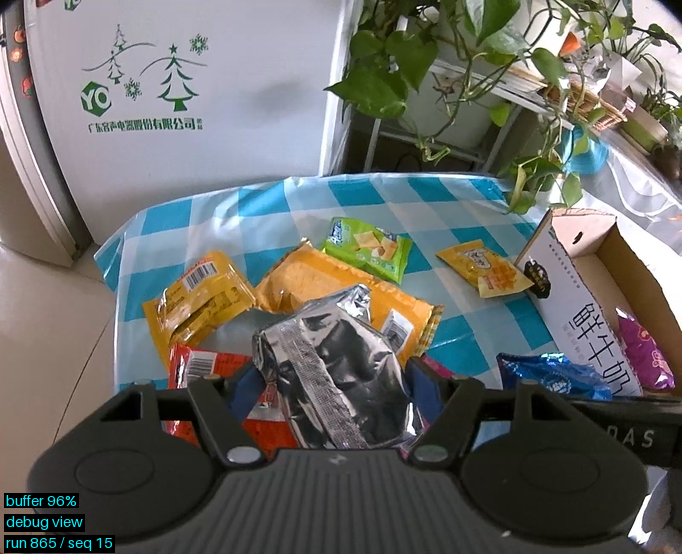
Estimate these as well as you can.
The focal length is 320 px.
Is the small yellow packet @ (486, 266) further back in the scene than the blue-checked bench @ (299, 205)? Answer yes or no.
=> no
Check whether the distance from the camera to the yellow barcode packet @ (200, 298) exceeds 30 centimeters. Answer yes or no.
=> no
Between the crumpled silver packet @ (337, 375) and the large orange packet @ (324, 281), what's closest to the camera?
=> the crumpled silver packet
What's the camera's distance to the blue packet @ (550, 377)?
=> ~14.2 centimeters
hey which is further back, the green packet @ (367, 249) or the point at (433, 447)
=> the green packet @ (367, 249)
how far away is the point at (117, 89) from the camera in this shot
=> ~27.7 centimeters
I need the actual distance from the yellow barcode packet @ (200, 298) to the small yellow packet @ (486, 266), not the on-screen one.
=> ~25.2 centimeters
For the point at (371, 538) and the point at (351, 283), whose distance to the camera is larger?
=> the point at (351, 283)
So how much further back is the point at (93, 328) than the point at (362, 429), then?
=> ~37.3 centimeters
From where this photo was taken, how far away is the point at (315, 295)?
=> ~20.1 centimeters
